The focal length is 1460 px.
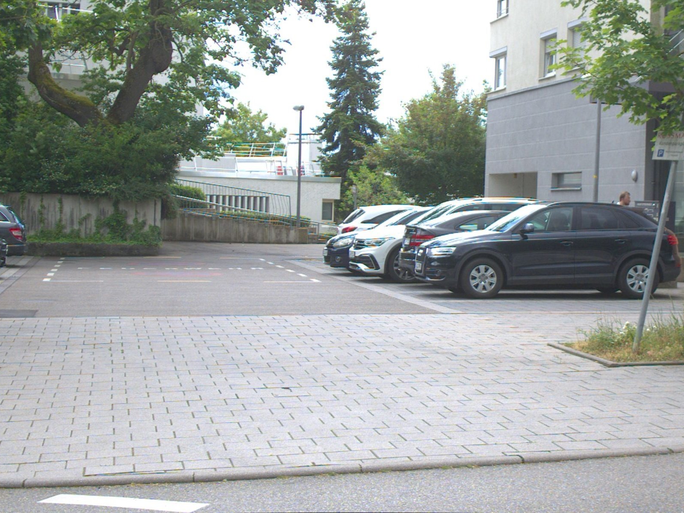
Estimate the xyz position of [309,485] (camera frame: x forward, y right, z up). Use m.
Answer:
(8.69, -0.19, -1.35)

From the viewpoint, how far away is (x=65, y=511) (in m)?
8.11

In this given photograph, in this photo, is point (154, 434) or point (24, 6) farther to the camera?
point (24, 6)

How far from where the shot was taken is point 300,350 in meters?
15.6

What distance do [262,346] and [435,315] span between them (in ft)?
14.8

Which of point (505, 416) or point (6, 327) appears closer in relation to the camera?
point (505, 416)

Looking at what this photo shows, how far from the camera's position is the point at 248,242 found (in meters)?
46.3

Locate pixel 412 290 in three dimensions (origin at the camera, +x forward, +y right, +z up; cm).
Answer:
(2593, 125, -59)

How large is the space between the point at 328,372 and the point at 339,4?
3153 cm

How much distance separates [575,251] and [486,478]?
15.2 m

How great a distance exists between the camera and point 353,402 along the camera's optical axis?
11.8 m

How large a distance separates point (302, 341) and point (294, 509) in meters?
8.55

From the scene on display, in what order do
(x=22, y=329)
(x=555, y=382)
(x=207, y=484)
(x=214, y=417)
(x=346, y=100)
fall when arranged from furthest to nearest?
(x=346, y=100) > (x=22, y=329) > (x=555, y=382) > (x=214, y=417) > (x=207, y=484)

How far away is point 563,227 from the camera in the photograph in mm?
25065

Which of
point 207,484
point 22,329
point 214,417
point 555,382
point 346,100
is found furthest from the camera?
point 346,100

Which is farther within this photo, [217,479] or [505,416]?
[505,416]

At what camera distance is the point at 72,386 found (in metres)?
13.2

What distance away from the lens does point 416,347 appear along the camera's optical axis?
15886mm

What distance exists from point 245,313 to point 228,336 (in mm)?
3057

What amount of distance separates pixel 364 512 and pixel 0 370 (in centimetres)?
725

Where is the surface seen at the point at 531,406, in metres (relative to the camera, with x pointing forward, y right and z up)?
(11.43, 1.47, -1.16)

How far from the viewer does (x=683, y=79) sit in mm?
13956

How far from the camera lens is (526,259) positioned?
23.3 meters
